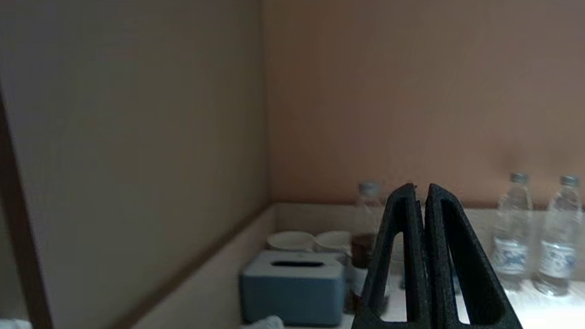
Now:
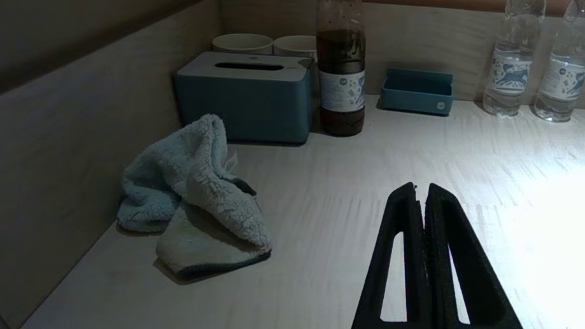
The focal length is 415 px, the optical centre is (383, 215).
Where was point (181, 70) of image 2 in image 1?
[246, 271]
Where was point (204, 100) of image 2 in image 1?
[262, 294]
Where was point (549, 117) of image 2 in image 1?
[549, 291]
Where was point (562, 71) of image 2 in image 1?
[552, 254]
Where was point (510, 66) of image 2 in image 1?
[508, 252]
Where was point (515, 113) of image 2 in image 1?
[519, 288]
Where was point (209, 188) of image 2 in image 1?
out of view
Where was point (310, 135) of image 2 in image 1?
[343, 317]
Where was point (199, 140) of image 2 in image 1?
out of view
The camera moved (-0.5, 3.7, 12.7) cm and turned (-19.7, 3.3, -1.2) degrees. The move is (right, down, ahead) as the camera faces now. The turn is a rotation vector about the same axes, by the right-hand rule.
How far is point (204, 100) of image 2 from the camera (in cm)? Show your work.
Same point in image 1: (262, 294)
Lens distortion: small
Corrected for the turn = (262, 294) rotated by (19.7, -3.3, 1.2) degrees = (236, 147)
Parallax in y = 147 - 100 = 47 px
Pixels from centre = 147 - 215 = -68 px
Depth = (focal length * move down - pixels from centre * move ahead) / parallax = (415 * 3.7 - (-68) * 12.7) / 47 = (1535.5 - (-863.6)) / 47 = 2399.1 / 47 = 51.0 cm
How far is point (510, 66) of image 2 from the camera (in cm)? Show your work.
Same point in image 1: (508, 252)
Lens distortion: small
Corrected for the turn = (508, 252) rotated by (19.7, -3.3, 1.2) degrees = (486, 110)
Parallax in y = 110 - 66 = 44 px
Pixels from centre = 110 - 215 = -105 px
Depth = (focal length * move down - pixels from centre * move ahead) / parallax = (415 * 3.7 - (-105) * 12.7) / 44 = (1535.5 - (-1333.5)) / 44 = 2869 / 44 = 65.2 cm
